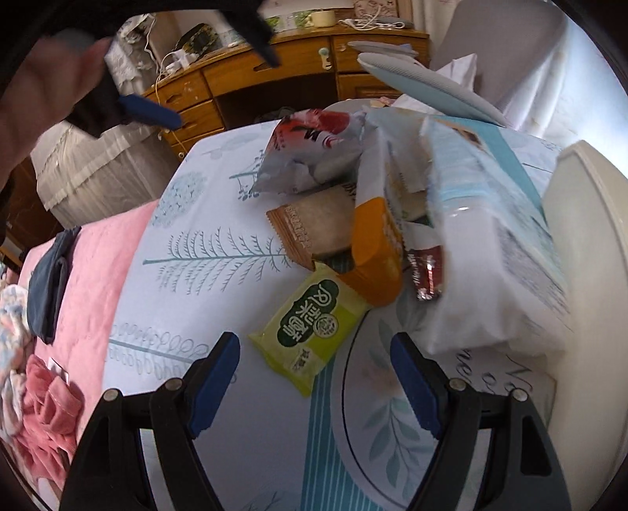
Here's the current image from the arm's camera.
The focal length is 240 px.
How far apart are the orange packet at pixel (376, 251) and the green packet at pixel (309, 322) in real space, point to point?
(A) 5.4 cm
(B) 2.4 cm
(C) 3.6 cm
A

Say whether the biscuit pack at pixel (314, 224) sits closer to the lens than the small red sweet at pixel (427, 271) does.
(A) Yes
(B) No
B

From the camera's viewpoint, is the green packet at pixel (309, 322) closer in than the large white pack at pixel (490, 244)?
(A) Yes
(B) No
B

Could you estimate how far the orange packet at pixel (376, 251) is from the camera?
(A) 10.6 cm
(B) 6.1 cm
A

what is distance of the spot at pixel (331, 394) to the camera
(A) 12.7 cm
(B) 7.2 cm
A

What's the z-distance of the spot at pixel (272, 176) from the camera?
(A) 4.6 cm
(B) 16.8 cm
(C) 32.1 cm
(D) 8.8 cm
B

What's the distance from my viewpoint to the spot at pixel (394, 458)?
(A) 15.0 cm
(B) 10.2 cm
B

